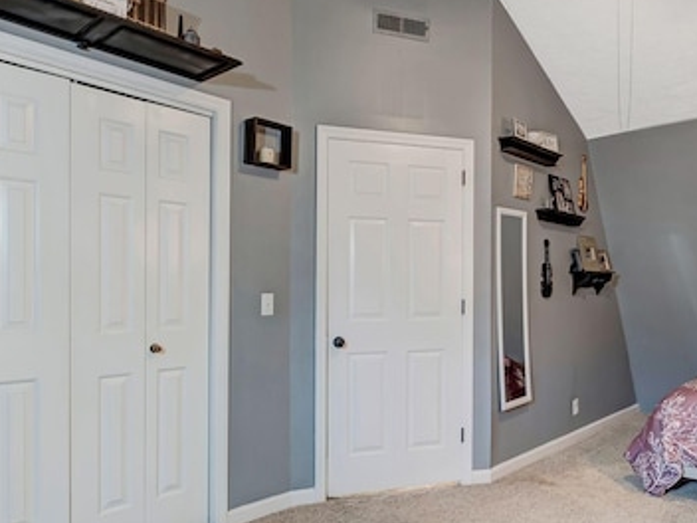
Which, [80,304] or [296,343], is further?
[296,343]

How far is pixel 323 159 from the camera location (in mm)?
3409

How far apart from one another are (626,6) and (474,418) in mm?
2715

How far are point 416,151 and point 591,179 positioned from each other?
6.84ft

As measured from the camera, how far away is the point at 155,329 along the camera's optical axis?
2874 mm

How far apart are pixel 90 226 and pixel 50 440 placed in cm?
89

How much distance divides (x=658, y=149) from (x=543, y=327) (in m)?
1.72

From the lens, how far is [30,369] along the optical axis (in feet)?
8.25

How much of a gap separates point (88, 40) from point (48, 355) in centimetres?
127

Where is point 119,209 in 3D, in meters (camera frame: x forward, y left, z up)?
(2.78, 0.98, 0.22)

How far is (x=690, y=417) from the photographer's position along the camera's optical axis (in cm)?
310

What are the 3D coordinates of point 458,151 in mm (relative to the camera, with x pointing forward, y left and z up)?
(3632, -683, 664)

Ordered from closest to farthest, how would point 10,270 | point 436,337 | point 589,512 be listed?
point 10,270 → point 589,512 → point 436,337

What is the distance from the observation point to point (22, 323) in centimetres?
251

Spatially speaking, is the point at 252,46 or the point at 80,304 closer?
the point at 80,304

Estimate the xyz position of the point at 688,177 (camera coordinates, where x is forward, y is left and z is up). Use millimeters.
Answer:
(4370, -2629, 651)

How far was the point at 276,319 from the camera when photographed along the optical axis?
10.8ft

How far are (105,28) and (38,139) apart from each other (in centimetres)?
51

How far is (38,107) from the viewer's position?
8.44 feet

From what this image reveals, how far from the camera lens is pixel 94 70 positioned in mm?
2704

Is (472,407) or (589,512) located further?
(472,407)

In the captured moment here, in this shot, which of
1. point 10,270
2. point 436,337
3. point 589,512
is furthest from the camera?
point 436,337

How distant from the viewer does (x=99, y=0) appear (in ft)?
8.19
